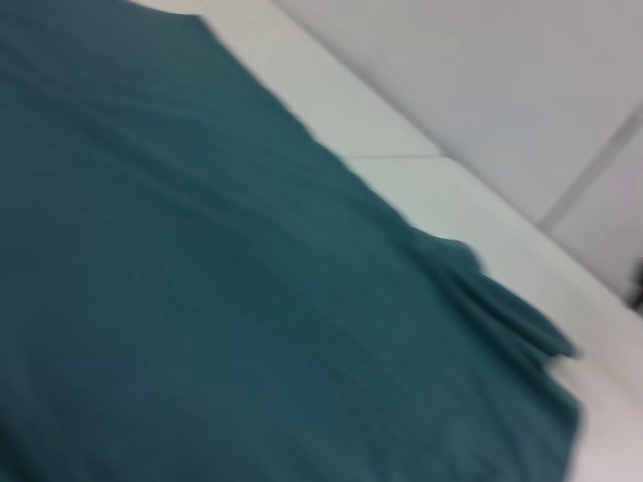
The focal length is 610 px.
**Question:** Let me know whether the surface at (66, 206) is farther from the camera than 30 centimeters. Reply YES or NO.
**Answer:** YES

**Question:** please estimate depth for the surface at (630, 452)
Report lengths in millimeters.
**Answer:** 540 millimeters

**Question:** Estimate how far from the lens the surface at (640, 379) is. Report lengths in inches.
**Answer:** 26.4 inches

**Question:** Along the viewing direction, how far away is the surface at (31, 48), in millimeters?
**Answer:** 546 millimeters

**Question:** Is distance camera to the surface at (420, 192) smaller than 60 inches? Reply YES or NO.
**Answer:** YES

